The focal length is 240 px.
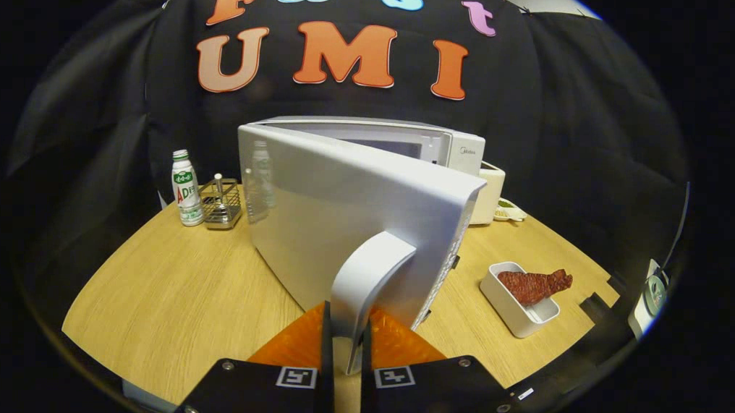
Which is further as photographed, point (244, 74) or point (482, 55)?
point (482, 55)

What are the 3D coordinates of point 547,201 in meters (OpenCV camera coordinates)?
(0.837, -0.029, 0.862)

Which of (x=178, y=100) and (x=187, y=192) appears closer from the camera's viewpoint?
(x=187, y=192)

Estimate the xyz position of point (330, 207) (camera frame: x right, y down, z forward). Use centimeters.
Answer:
(-2.4, 0.1, 15.4)

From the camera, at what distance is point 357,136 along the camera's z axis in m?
0.34

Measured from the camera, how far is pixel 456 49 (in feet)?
2.23

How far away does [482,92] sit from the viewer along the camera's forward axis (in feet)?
2.57

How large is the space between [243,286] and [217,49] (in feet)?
2.92

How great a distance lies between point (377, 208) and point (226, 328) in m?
0.26

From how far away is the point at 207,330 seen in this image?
0.20m

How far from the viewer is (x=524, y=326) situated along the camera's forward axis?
224 millimetres

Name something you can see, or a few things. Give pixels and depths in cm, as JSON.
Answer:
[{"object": "microwave door", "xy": [336, 214], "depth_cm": 15.0}]

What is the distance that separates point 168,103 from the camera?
568 mm

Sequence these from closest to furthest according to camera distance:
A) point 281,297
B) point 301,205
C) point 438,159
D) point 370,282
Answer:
point 370,282 < point 301,205 < point 281,297 < point 438,159

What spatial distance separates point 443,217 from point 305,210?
0.12 m

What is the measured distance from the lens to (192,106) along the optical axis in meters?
0.62

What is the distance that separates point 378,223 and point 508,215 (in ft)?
1.97

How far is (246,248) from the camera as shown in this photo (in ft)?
1.29
